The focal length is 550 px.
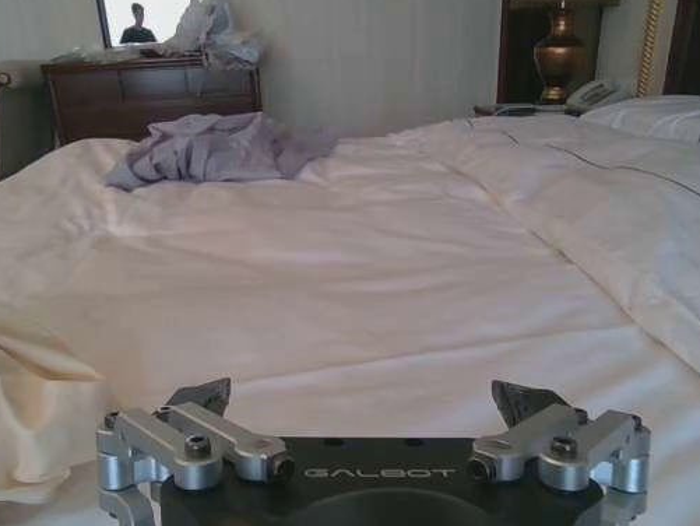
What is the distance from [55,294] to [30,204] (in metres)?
0.482

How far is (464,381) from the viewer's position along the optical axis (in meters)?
0.447

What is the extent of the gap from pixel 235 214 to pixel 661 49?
6.371 ft

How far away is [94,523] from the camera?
0.329 metres

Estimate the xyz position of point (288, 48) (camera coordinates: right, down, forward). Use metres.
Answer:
(-0.388, -1.352, 3.448)

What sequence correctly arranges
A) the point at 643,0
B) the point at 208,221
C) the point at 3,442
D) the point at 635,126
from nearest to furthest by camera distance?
1. the point at 3,442
2. the point at 208,221
3. the point at 635,126
4. the point at 643,0

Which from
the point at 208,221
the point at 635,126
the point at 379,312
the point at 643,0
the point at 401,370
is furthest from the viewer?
the point at 643,0

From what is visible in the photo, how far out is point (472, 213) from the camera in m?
0.868

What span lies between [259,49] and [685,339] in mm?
2951

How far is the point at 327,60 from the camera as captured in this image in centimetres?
350.2

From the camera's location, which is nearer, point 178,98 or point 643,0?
point 643,0

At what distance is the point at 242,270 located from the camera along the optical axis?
0.691 meters

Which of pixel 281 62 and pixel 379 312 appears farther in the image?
pixel 281 62

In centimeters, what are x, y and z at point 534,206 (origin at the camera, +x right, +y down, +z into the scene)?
(26.9, -8.2, 80.9)

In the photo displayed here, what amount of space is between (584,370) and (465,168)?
0.721 m

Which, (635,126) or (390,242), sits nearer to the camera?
(390,242)

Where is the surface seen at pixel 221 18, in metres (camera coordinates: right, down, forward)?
(-0.695, -1.320, 2.946)

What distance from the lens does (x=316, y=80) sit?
353.6cm

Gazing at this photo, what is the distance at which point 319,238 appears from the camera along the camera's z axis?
0.789 metres

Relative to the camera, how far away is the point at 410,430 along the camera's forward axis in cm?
39.5

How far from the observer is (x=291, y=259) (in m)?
0.724

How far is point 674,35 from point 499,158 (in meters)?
1.369

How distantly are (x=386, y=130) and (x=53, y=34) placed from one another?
214.1 centimetres
